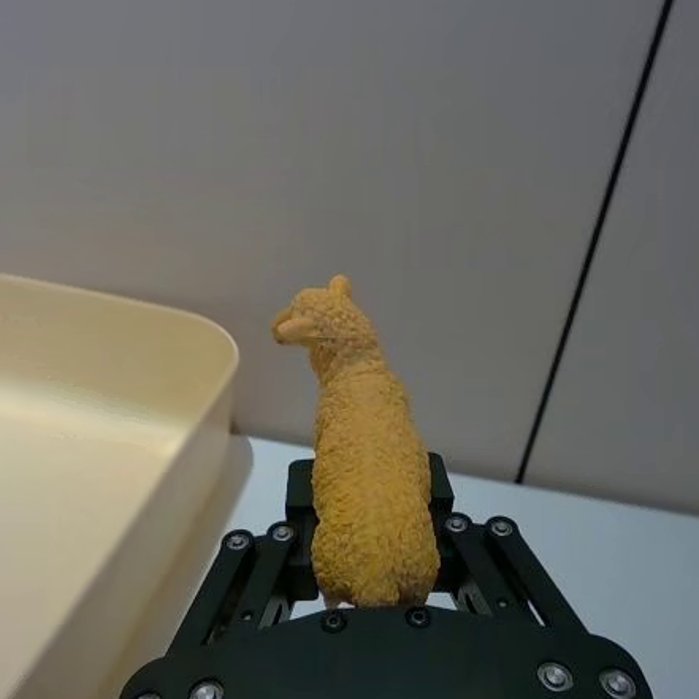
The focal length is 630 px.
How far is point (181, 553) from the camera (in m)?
0.295
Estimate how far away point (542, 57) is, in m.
0.259
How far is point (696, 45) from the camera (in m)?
0.246
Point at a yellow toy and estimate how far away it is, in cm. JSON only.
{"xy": [374, 542], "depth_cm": 13.8}
